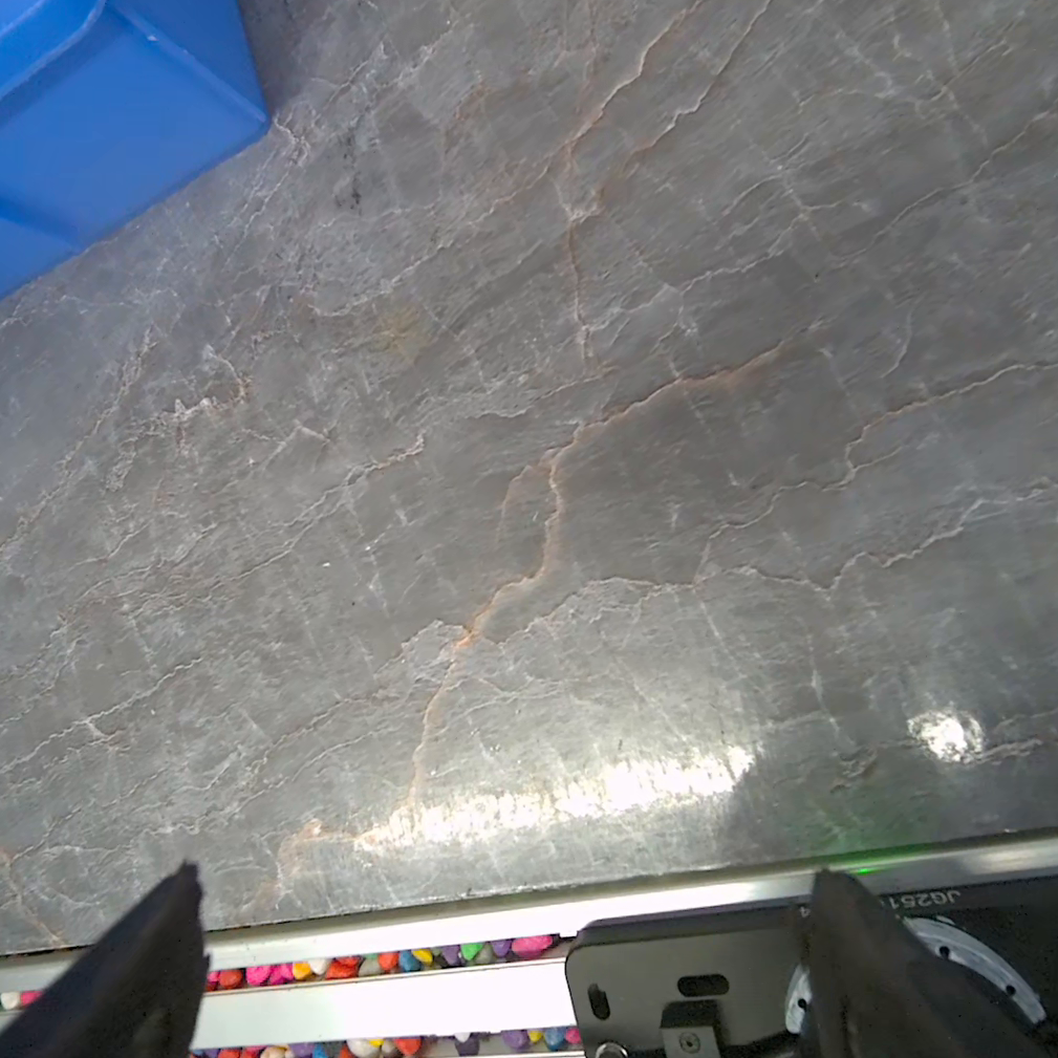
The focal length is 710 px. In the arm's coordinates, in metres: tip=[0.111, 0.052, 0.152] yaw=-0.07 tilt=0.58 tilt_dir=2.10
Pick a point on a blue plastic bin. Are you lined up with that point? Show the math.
Blue plastic bin: at (86, 94)
Going straight down, the gripper lands at: (651, 676)
Error right in the picture ~ -0.164 m
Error up in the picture ~ 0.172 m
Picture right, in the arm's axes = (cos(yaw), sin(yaw)) = (cos(-0.07), sin(-0.07)) = (0.998, -0.070)
Picture up, in the arm's axes = (-sin(yaw), cos(yaw)) = (0.070, 0.998)
Move = error right * picture right + error up * picture up = -0.164 * (0.998, -0.070) + 0.172 * (0.070, 0.998) = (-0.152, 0.183) m
Target = tip + move = (0.111, 0.052) + (-0.152, 0.183) = (-0.041, 0.235) m
Distance to move = sqrt((-0.152)**2 + 0.183**2) = 0.238 m
Lined up (within 0.02 m)? 0.238 >= 0.02, so no
